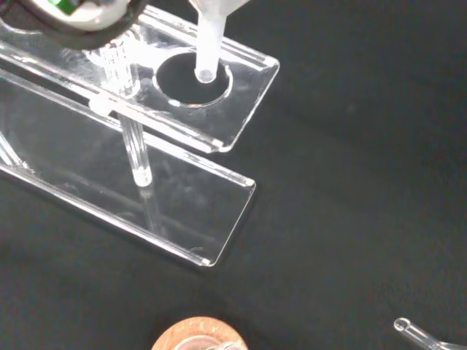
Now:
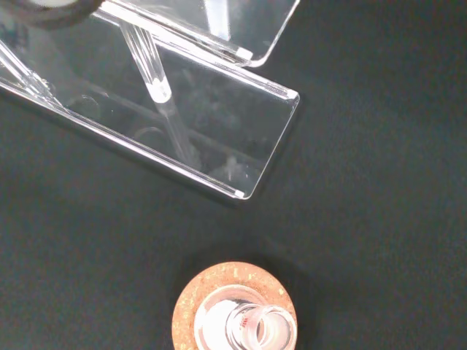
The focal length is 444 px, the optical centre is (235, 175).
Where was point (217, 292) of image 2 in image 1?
[185, 341]
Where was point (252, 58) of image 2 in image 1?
[223, 146]
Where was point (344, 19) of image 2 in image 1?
[289, 128]
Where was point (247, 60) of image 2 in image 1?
[219, 147]
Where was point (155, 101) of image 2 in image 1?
[138, 185]
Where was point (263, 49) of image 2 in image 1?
[230, 140]
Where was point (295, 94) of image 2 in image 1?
[252, 182]
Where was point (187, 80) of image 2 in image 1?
[165, 169]
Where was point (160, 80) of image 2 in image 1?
[144, 168]
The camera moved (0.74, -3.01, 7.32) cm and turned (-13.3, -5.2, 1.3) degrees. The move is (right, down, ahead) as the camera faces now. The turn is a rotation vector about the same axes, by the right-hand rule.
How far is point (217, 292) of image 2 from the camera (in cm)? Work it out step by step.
In image 1: (185, 341)
Lens distortion: small
Without the rotation = (185, 341) rotated by (13.3, 5.2, -1.3) degrees = (230, 231)
Disparity in y = 231 - 292 = -61 px
Pixels from centre = 231 - 175 = 56 px
Depth = (focal length · move down - pixels from centre · move ahead) / disparity = (444 · (-3.01) - 56 · 7.32) / (-61) = (-1336.44 - 409.92) / (-61) = -1746.36 / (-61) = 28.6 cm
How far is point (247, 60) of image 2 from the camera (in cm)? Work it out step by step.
In image 1: (219, 147)
Lens distortion: small
Without the rotation = (219, 147) rotated by (13.3, 5.2, -1.3) degrees = (258, 40)
Disparity in y = 40 - 60 = -20 px
Pixels from centre = 40 - 175 = -135 px
Depth = (focal length · move down - pixels from centre · move ahead) / disparity = (444 · (-3.01) - (-135) · 7.32) / (-20) = (-1336.44 - (-988.2)) / (-20) = -348.24 / (-20) = 17.4 cm
